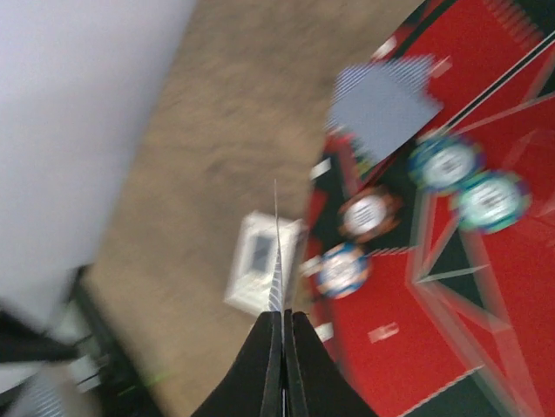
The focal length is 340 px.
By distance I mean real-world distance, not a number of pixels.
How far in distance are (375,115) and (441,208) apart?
0.099 meters

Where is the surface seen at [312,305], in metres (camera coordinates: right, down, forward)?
(0.032, 0.088, 0.310)

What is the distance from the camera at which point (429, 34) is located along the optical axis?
289 millimetres

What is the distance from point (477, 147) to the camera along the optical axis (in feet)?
0.816

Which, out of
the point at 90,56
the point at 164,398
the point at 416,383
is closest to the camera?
the point at 416,383

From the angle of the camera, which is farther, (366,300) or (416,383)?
(366,300)

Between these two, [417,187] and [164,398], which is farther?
[164,398]

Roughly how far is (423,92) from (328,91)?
0.323 ft

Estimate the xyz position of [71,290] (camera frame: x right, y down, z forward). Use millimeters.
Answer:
(-382, 153, 625)

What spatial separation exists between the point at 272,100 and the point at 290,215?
0.142 meters

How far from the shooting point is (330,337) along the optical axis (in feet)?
0.960

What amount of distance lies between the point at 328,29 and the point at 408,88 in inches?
5.13

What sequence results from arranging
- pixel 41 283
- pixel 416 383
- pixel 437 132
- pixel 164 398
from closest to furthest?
pixel 416 383, pixel 437 132, pixel 164 398, pixel 41 283

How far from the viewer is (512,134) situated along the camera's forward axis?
0.237 metres

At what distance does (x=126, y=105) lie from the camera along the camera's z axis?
0.595 m

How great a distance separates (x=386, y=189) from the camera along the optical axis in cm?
28.3

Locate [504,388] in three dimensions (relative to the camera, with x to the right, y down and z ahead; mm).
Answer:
(143, 114, 214)

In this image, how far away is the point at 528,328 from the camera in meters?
0.212

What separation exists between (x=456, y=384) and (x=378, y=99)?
23.0cm

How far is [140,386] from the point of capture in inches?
17.43

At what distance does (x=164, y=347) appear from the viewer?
43.2cm

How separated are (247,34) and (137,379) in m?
0.483

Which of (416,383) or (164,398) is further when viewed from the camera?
(164,398)
